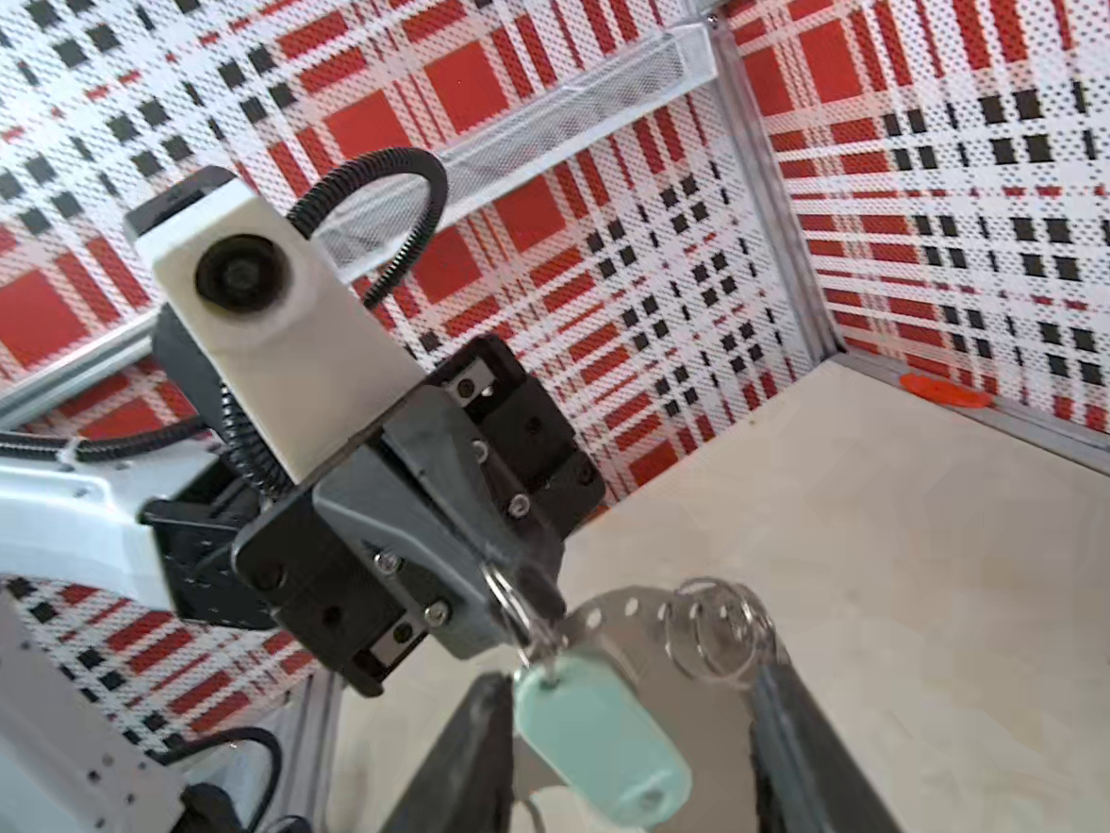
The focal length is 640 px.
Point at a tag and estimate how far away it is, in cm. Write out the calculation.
Pixel: (585, 721)
Opposite edges: (534, 663), (669, 817)
Size in the image = sqrt((669 - 534)^2 + (817 - 663)^2) = 205 px
Physical size ≈ 3.9 cm
Depth = focal length * physical size / size in the image = 640 * 3.9 / 205 = 12.2 cm
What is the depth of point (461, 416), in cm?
19.0
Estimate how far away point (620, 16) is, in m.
0.741
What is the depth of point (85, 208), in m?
0.616
